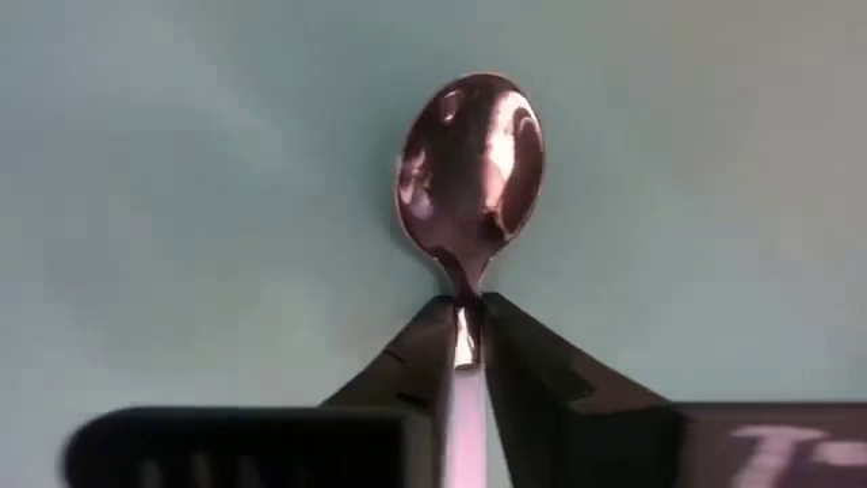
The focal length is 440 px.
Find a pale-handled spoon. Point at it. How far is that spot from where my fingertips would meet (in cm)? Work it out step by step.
Where the fingertips would meet: pixel (476, 319), depth ≈ 10.9 cm
Pale-handled spoon: pixel (470, 164), depth ≈ 9.4 cm
Forward = object depth - fingertip depth = 9.4 - 10.9 = -1.5 cm
Right of the fingertips ≈ -0.3 cm
Down from the fingertips ≈ -3.5 cm
Total distance = √(forward² + right² + down²) = √((-1.5)² + (-0.3)² + (-3.5)²) = 3.8 cm
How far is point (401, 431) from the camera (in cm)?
3.4
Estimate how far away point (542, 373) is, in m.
0.068
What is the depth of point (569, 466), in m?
0.059
